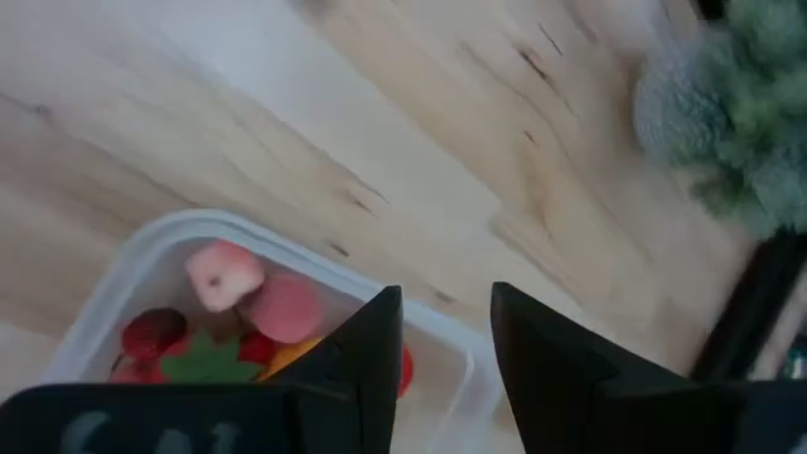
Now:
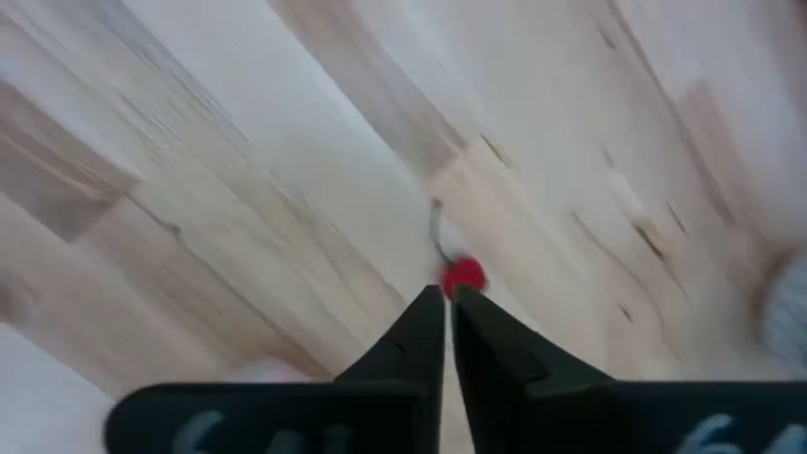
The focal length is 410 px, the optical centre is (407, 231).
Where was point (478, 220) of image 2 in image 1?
[378, 60]
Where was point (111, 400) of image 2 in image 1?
[22, 332]
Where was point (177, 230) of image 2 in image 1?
[47, 111]
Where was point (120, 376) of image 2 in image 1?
[25, 301]
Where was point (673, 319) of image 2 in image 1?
[569, 137]
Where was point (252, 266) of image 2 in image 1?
[153, 142]
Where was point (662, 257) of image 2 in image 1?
[547, 79]
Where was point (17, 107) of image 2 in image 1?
out of view
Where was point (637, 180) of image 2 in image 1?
[511, 6]
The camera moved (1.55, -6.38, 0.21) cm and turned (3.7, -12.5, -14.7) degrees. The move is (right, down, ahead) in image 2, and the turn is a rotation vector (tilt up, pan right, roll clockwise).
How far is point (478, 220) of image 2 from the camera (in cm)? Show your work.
In image 1: (378, 60)
Lens distortion: small
Without the rotation = (378, 60) rotated by (-3.7, 12.5, 14.7) degrees = (508, 97)
Disparity in y = 97 - 220 = -123 px
Pixels from centre = 97 - 231 = -134 px
Depth = (focal length * move down - pixels from centre * move ahead) / disparity = (410 * (-6.38) - (-134) * 0.21) / (-123) = (-2615.8 - (-28.14)) / (-123) = -2587.66 / (-123) = 21.0 cm
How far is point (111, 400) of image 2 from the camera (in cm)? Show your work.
In image 1: (22, 332)
Lens distortion: small
Without the rotation = (22, 332) rotated by (-3.7, 12.5, 14.7) degrees = (147, 266)
Disparity in y = 266 - 400 = -134 px
Pixels from centre = 266 - 231 = 35 px
Depth = (focal length * move down - pixels from centre * move ahead) / disparity = (410 * (-6.38) - 35 * 0.21) / (-134) = (-2615.8 - 7.35) / (-134) = -2623.15 / (-134) = 19.6 cm
